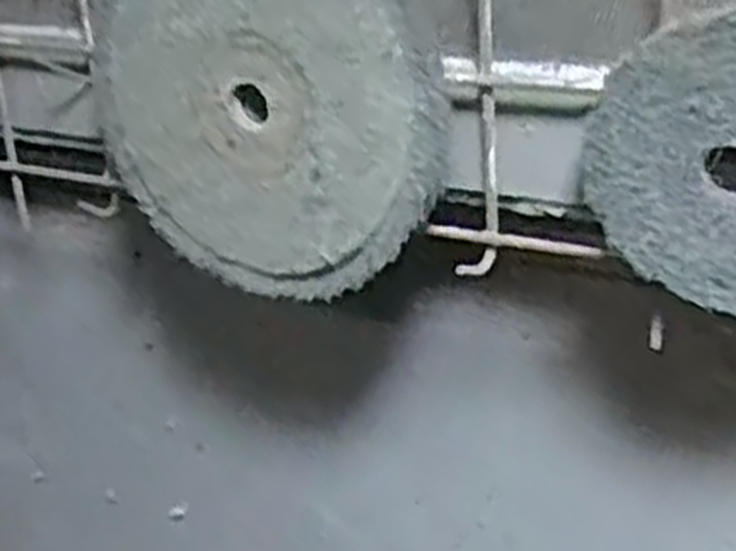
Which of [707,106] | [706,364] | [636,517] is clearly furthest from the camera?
[636,517]

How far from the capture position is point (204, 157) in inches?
15.57

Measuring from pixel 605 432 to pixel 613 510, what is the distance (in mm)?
39

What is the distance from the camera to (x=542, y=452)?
1.583ft

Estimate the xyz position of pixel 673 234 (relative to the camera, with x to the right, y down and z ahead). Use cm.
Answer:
(8.7, -1.2, 33.4)

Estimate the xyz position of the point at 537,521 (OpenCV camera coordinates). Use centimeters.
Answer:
(7.2, 10.4, 49.8)

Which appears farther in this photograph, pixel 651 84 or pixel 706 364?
pixel 706 364

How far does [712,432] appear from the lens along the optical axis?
43.9 centimetres

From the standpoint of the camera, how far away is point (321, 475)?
542 mm

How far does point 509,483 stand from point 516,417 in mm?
33

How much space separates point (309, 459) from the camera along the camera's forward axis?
1.775 ft

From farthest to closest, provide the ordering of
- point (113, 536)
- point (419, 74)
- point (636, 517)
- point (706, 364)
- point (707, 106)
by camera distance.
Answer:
point (113, 536) → point (636, 517) → point (706, 364) → point (419, 74) → point (707, 106)

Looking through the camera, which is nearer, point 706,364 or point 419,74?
point 419,74

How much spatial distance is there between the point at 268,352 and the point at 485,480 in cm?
11.0

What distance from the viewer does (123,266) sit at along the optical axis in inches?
21.39

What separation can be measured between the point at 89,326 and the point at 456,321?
208mm

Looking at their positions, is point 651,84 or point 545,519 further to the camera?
point 545,519

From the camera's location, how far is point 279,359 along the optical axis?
51.7 centimetres

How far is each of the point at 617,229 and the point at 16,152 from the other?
0.262 meters

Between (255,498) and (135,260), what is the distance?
132 mm

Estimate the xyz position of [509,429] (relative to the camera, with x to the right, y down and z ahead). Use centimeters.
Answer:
(5.8, 6.3, 48.3)

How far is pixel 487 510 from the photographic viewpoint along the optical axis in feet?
1.648

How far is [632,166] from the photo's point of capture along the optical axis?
1.092 feet
